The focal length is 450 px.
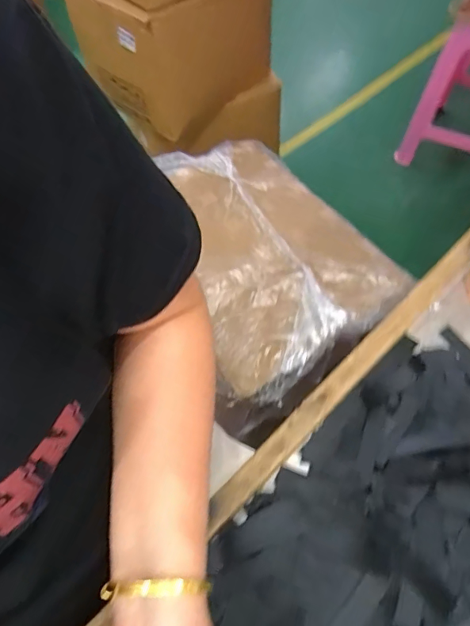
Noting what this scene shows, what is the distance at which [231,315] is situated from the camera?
67.9cm

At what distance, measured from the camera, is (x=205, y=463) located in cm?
29.7

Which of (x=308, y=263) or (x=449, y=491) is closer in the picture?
(x=449, y=491)

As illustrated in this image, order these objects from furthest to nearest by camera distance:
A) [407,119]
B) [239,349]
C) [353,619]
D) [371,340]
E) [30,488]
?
[407,119] > [239,349] > [371,340] > [353,619] > [30,488]

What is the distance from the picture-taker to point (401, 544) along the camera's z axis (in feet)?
1.034

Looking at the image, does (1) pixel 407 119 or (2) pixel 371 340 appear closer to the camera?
(2) pixel 371 340

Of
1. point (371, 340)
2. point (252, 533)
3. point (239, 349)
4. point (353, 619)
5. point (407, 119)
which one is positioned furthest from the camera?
point (407, 119)

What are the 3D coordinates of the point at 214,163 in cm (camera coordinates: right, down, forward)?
(-4.0, -29.3, 86.3)

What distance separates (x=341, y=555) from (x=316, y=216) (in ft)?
1.926

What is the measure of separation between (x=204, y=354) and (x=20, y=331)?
0.481 feet

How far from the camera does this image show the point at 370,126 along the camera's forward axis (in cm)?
160.0

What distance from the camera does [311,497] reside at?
36.1 centimetres

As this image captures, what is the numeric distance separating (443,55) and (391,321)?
4.025 feet

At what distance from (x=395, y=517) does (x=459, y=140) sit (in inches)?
57.26

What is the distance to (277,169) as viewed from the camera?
0.864m

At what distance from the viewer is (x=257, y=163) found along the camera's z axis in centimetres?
87.2

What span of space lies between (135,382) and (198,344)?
0.055 metres

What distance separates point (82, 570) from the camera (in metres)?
0.330

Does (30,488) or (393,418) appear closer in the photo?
(30,488)

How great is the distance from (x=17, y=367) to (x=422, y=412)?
30.3cm

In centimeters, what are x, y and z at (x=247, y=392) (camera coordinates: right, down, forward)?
(1.8, 11.0, 63.4)

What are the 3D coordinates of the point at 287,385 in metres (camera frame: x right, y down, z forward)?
(0.073, 0.101, 0.635)

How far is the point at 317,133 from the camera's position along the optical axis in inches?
67.79
